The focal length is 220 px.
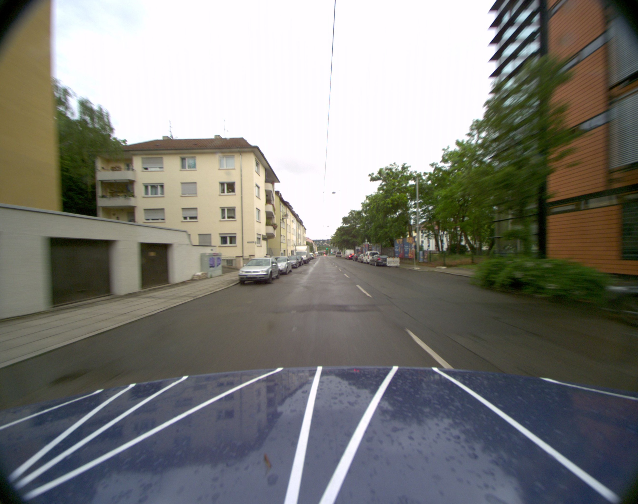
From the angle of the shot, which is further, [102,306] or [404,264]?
[404,264]

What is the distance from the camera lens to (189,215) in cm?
2555

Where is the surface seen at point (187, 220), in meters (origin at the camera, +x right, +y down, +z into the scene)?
(-15.11, -3.91, 25.59)

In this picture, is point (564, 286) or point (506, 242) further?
point (506, 242)

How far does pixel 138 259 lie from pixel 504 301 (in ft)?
49.1

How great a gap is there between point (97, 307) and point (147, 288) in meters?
2.72

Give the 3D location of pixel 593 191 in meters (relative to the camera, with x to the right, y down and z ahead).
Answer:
(11.37, -2.62, 9.32)

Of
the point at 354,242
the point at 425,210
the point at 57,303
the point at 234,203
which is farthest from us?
the point at 354,242

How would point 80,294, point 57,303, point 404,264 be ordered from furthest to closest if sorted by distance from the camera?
point 404,264 > point 80,294 > point 57,303

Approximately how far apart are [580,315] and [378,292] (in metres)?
6.62

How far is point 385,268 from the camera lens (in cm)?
2535

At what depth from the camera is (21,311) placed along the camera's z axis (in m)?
5.65

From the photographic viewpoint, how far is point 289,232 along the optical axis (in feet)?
166

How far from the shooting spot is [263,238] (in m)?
28.3

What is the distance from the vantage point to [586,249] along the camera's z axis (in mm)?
9605

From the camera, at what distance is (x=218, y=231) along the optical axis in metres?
25.5

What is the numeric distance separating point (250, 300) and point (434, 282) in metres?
11.8

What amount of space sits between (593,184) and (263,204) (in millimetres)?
27187

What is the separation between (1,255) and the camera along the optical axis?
5361 millimetres

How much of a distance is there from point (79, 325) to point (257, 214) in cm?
2213

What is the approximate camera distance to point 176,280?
1163cm

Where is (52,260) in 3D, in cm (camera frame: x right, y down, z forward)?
(-786, 19, 657)

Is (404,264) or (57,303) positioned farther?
(404,264)
